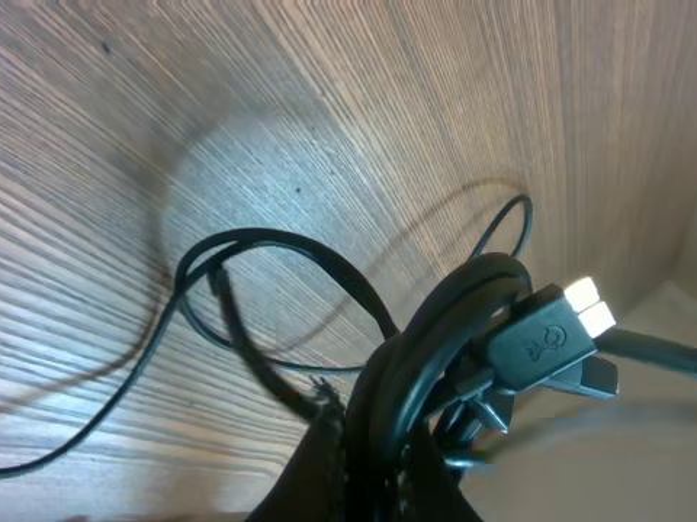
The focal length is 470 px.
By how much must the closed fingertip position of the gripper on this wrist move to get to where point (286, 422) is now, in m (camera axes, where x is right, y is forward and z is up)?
(-0.060, 0.344, -0.116)

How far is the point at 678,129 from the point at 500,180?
10.62 inches

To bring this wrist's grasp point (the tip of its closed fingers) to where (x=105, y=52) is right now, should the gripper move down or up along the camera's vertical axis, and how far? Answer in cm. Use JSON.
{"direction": "up", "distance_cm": 11.3}

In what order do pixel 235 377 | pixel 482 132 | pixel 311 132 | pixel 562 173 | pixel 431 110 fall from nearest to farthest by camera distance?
pixel 311 132
pixel 431 110
pixel 482 132
pixel 235 377
pixel 562 173

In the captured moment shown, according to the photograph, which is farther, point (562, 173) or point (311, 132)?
point (562, 173)

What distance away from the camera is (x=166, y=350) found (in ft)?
0.980

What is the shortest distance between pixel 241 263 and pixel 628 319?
0.875 metres

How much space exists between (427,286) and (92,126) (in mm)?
293

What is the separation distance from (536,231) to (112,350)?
0.382 metres

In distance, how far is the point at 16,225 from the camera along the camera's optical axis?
0.205 m

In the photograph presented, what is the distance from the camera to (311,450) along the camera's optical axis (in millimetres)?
72

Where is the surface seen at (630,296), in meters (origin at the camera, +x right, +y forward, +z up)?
(0.503, 0.811, -0.064)

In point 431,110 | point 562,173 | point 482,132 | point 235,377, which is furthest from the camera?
point 562,173

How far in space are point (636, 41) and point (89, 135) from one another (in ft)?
1.252

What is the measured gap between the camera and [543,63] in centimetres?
31.3

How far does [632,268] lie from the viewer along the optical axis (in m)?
0.710

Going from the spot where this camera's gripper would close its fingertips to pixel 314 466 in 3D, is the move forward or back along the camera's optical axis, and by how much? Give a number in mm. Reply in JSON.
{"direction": "back", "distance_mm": 28}

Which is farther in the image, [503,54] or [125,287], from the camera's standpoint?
[503,54]

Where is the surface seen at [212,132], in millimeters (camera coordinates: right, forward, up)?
(-64, 224, 60)

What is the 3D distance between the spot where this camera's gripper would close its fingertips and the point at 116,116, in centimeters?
17.1

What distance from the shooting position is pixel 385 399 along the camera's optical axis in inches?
3.23

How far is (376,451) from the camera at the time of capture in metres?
0.076

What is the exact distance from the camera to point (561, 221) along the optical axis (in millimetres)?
478

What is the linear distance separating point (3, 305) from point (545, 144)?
0.372 m

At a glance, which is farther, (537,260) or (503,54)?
(537,260)

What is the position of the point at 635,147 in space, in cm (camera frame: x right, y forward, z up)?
(29.0, 46.0, 11.5)

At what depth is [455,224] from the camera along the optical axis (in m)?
0.377
